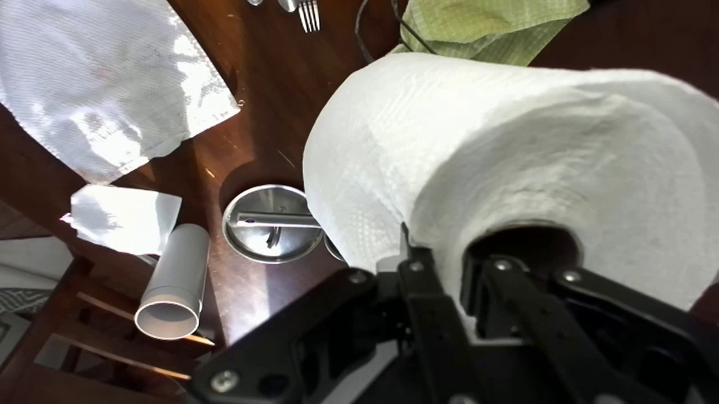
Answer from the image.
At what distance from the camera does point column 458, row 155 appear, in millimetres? Point column 458, row 155 sits about 123 mm away.
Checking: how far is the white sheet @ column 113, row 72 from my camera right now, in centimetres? I'd estimate 58.0 cm.
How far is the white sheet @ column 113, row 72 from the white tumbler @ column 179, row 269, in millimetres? I get 307 mm.
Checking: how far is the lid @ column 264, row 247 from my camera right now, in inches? Its depth is about 31.4 in.
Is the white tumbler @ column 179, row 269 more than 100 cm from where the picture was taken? No
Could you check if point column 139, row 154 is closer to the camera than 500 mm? No
